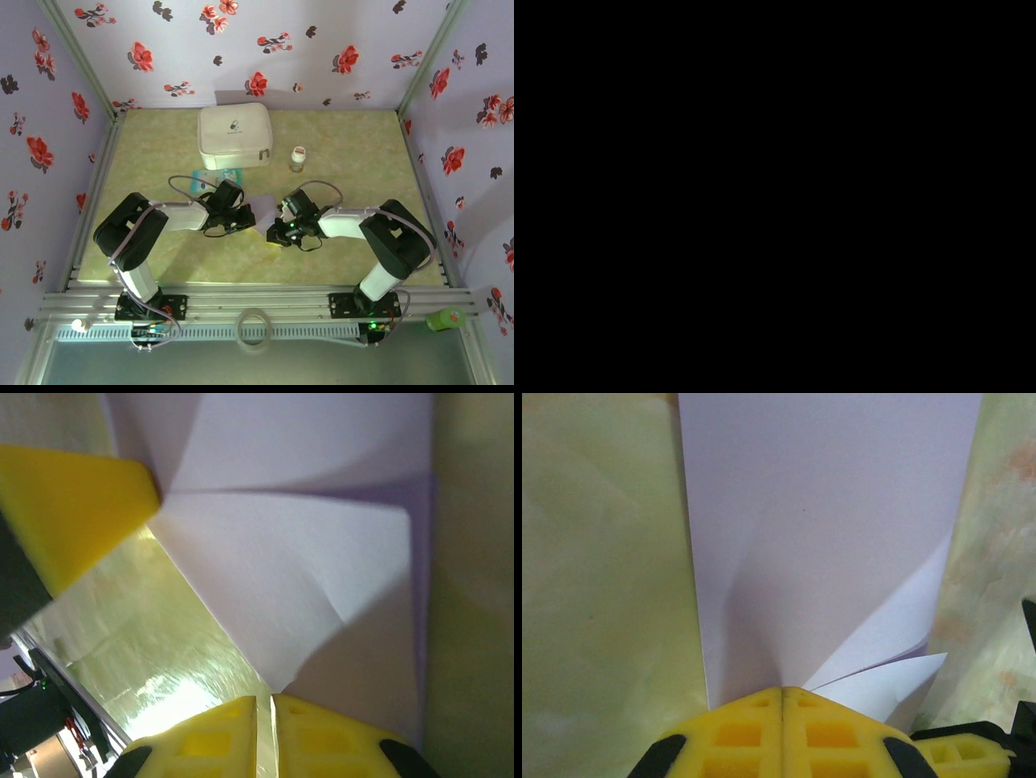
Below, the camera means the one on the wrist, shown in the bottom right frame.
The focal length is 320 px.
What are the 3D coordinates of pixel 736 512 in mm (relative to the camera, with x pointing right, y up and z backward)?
(-10, 17, -72)

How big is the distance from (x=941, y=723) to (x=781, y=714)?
0.509 ft

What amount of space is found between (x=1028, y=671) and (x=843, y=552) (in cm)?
29.3

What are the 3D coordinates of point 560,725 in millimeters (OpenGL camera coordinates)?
(-43, -28, -61)

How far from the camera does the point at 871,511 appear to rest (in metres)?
0.100

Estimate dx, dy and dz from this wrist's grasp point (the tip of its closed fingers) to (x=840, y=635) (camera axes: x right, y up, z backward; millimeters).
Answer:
(19, 13, -10)

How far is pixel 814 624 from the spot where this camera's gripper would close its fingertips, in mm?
20

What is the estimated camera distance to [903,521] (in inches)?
4.40

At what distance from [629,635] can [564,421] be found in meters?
0.040

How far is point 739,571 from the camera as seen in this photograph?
0.250 ft

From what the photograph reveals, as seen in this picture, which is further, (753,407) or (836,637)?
(836,637)

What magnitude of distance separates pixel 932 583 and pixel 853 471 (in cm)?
7.1

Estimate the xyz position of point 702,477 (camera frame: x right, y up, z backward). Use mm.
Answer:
(-16, 22, -65)

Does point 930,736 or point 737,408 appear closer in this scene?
point 737,408

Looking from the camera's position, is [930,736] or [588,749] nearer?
[588,749]

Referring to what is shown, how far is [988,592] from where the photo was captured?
178 millimetres

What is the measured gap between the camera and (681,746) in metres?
0.060

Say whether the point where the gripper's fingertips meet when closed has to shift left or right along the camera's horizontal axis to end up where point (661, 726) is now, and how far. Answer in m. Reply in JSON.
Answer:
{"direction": "left", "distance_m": 0.029}

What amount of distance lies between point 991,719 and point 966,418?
23.3 cm

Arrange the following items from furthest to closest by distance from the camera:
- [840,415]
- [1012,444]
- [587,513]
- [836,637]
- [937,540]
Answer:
1. [1012,444]
2. [937,540]
3. [836,637]
4. [840,415]
5. [587,513]

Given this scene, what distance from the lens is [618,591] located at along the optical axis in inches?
2.41

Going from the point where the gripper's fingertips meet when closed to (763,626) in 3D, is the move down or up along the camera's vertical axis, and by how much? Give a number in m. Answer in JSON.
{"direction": "up", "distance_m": 0.019}

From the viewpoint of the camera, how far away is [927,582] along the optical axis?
133 millimetres

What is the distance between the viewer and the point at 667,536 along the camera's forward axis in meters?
0.064

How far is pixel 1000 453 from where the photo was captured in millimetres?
145

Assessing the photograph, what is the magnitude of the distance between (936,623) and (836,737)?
9.8 centimetres

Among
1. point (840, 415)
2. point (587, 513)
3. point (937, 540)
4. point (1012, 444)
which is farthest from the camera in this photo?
point (1012, 444)
